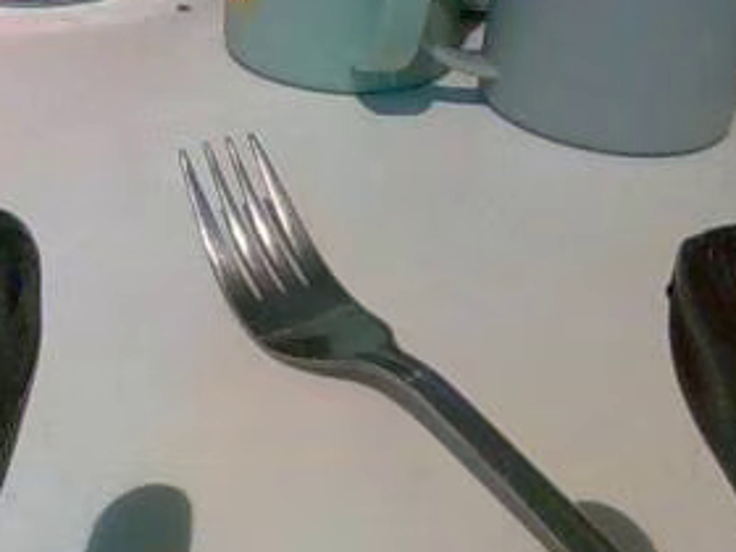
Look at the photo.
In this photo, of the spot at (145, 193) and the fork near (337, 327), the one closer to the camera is the fork near (337, 327).
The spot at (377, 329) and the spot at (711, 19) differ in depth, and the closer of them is the spot at (377, 329).
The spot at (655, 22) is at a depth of 0.295 meters.
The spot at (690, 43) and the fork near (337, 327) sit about 0.142 meters from each other.
